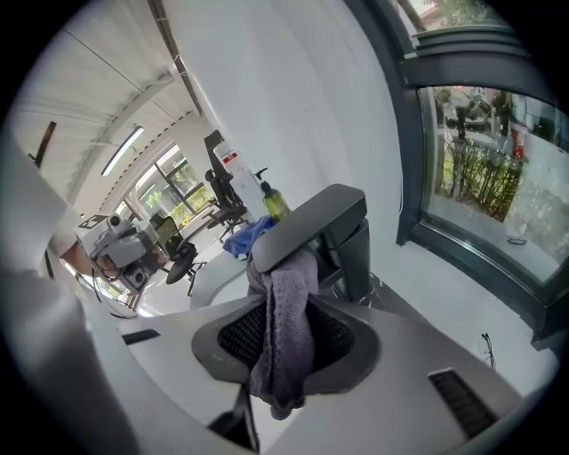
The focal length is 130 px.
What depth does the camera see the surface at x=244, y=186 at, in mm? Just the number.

1725

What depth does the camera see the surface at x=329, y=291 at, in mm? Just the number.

219

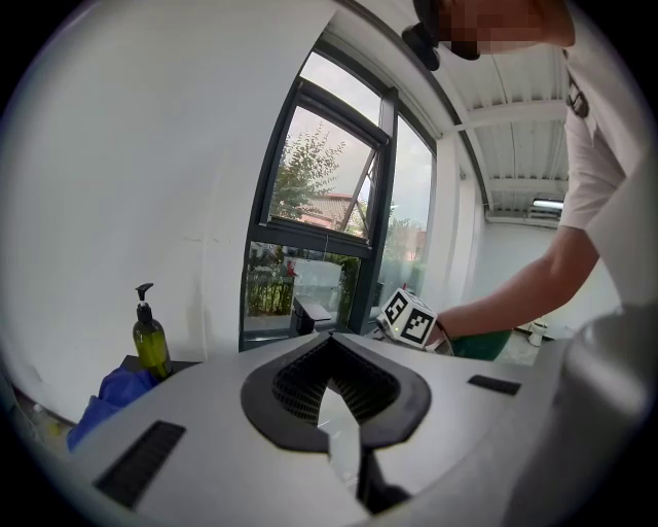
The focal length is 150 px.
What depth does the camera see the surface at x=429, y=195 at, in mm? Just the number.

1620

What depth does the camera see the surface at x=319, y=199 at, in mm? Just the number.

815

